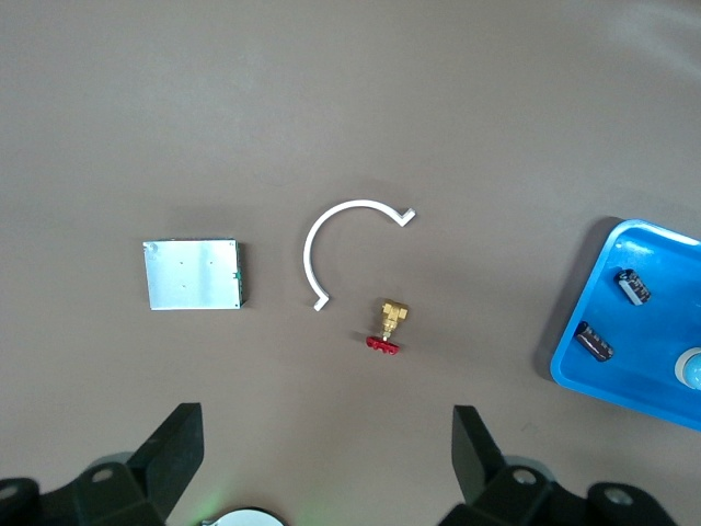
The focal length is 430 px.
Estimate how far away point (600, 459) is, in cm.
68.9
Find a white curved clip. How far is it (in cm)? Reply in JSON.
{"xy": [362, 203], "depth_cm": 60.2}
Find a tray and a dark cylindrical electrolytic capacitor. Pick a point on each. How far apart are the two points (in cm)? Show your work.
Tray: pixel (648, 334), depth ~ 64.1 cm
Dark cylindrical electrolytic capacitor: pixel (593, 342), depth ~ 62.0 cm
Gap in the image plane ~ 9.8 cm
Depth gap = 64.1 - 62.0 = 2.1 cm
Total distance = sqrt(gap in the image plane**2 + depth gap**2) = sqrt(9.8**2 + 2.1**2) = 10.0 cm
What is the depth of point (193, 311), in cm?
64.3
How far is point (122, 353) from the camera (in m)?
0.656
